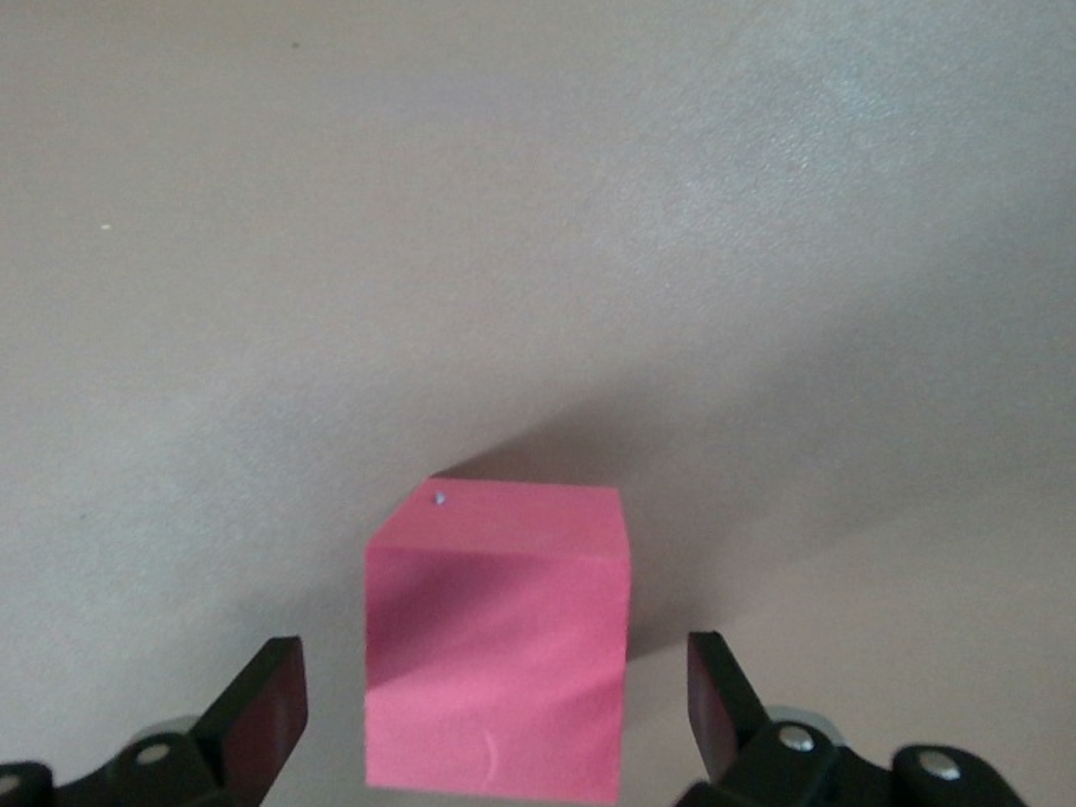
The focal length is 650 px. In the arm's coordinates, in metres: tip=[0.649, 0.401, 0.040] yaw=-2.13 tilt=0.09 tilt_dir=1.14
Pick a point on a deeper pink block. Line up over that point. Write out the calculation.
Deeper pink block: at (498, 580)
Where the gripper would land: (499, 643)
Gap right in the picture ≈ 0.004 m
Gap up in the picture ≈ 0.026 m
Picture right, in the arm's axes = (cos(yaw), sin(yaw)) = (cos(-2.13), sin(-2.13)) = (-0.531, -0.848)
Picture up, in the arm's axes = (-sin(yaw), cos(yaw)) = (0.848, -0.531)
Move = gap right × picture right + gap up × picture up = 0.004 × (-0.531, -0.848) + 0.026 × (0.848, -0.531) = (0.020, -0.017) m
New position = tip + move = (0.649, 0.401) + (0.020, -0.017) = (0.669, 0.384) m
Length of the move = √(0.020² + (-0.017)²) = 0.026 m
Lined up already (within 0.02 m)? 0.026 ≥ 0.02, so no
